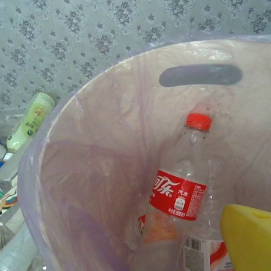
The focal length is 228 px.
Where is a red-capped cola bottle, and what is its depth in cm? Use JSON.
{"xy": [178, 192], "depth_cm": 26.5}
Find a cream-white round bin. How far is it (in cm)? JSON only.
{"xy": [94, 143], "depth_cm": 26.2}
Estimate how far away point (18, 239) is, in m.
0.386
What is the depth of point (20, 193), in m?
0.165
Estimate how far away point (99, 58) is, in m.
0.582
